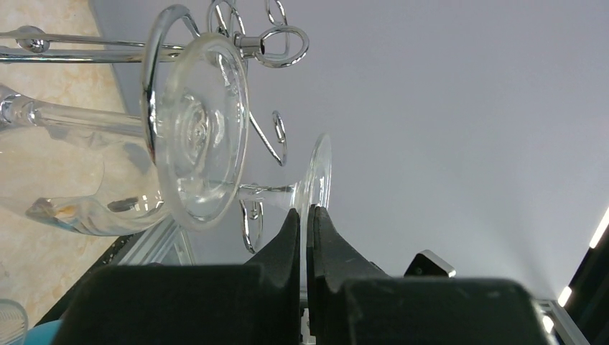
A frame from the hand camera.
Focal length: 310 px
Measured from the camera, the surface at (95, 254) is 20 inches away.
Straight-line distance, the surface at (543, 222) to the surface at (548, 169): 5 inches.
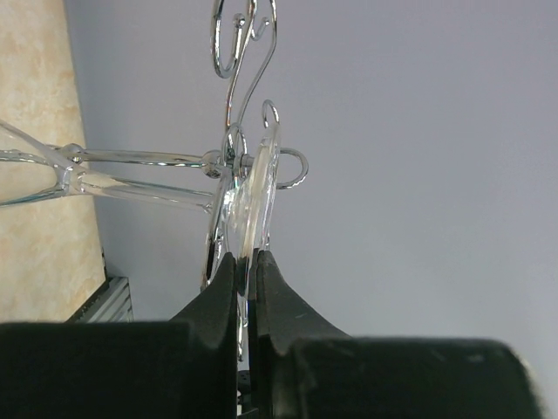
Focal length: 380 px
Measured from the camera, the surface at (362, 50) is 22 inches away.
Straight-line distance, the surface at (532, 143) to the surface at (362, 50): 11 inches.
